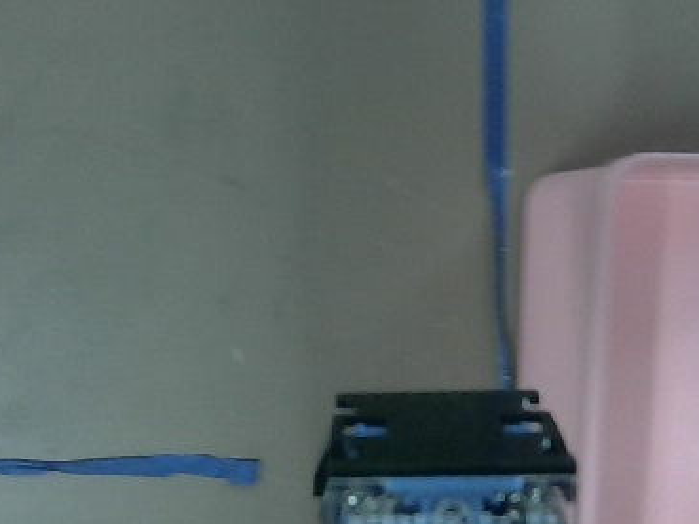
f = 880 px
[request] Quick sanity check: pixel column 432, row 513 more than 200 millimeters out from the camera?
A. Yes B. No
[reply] B.
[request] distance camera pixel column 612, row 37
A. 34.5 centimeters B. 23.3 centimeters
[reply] A.
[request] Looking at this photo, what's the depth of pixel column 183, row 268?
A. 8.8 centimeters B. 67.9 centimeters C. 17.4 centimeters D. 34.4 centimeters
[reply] D.
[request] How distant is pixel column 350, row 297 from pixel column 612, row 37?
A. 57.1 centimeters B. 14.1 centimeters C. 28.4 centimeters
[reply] B.
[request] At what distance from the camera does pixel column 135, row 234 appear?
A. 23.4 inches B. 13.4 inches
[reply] B.
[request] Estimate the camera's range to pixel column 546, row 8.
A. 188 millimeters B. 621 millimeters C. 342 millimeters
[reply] C.
